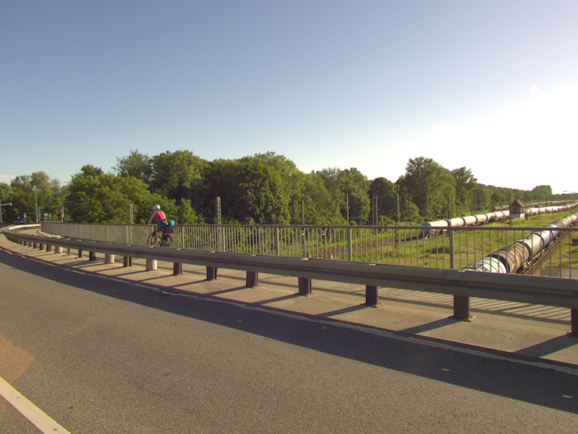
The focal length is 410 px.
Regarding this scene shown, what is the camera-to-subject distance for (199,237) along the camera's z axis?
541 inches

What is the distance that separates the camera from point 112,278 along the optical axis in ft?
34.0

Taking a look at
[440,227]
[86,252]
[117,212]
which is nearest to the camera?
[440,227]

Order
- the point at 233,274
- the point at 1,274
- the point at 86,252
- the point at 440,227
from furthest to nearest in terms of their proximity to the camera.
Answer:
the point at 86,252 → the point at 1,274 → the point at 233,274 → the point at 440,227

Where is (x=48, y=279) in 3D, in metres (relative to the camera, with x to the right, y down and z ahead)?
(-6.41, 1.61, 10.73)

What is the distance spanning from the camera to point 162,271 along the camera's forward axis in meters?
10.7

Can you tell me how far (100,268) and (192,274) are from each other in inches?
145

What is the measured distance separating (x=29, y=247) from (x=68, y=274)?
11348 millimetres

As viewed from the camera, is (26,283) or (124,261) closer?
(26,283)

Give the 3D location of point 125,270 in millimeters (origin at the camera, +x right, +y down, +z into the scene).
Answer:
(-4518, 1435, 11227)

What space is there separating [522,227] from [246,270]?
502cm

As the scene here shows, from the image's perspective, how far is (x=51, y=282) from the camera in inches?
398

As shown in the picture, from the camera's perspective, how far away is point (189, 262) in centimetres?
901

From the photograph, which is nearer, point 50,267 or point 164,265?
point 164,265

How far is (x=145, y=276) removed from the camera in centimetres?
1018

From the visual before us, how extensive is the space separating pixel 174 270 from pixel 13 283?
13.2 ft

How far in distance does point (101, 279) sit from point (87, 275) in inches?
57.0

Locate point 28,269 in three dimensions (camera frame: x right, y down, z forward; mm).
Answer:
(-8442, 1632, 13053)

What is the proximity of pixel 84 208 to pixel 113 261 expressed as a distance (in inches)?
2619

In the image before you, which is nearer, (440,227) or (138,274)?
(440,227)

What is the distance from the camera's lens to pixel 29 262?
48.0 ft

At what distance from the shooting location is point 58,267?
13.3 metres

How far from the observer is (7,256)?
17.8 metres
